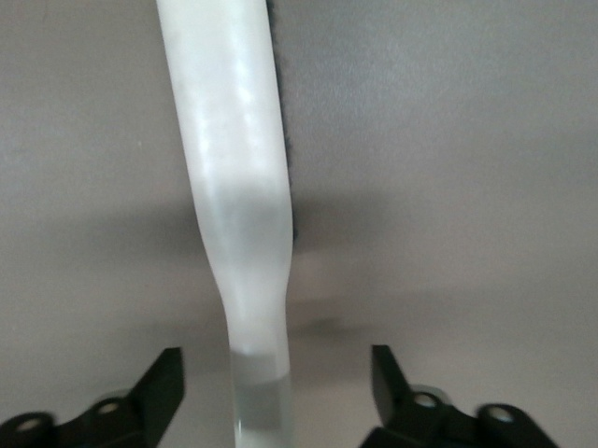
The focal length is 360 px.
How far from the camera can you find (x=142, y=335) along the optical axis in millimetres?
196

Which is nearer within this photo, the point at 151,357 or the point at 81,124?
the point at 81,124

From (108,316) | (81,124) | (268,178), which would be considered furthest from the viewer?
(108,316)

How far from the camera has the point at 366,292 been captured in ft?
0.607

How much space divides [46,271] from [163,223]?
72 millimetres

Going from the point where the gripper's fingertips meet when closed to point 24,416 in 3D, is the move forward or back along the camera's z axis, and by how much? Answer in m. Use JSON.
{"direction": "back", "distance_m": 0.063}

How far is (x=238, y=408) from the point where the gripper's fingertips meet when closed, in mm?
31

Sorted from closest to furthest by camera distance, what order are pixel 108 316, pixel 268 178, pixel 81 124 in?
1. pixel 268 178
2. pixel 81 124
3. pixel 108 316

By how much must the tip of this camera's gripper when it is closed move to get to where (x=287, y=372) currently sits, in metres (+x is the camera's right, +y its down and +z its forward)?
(0.004, 0.011, 0.009)

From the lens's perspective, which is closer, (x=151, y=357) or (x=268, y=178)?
(x=268, y=178)

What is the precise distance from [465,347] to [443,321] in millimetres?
20

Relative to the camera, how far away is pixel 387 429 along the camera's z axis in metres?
0.089

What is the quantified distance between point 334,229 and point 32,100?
0.522 ft

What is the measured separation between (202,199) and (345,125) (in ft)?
0.242

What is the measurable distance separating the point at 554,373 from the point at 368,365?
0.322ft

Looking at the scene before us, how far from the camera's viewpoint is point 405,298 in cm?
18.5

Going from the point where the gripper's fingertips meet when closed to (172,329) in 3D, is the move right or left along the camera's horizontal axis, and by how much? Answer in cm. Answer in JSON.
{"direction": "left", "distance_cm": 5.9}

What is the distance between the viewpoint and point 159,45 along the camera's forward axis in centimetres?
16.5

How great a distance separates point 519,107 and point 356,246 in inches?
3.88

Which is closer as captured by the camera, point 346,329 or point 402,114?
point 402,114

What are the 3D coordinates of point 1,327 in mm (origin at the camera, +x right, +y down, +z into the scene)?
(-166, 57, 199)

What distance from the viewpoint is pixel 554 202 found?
0.172 metres

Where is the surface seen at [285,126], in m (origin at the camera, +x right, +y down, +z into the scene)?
(-0.007, -0.047, 0.170)

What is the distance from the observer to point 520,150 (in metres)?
0.168

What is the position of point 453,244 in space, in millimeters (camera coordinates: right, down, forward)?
(75, 9, 178)

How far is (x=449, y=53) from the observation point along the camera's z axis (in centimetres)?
16.1

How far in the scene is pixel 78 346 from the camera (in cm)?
19.9
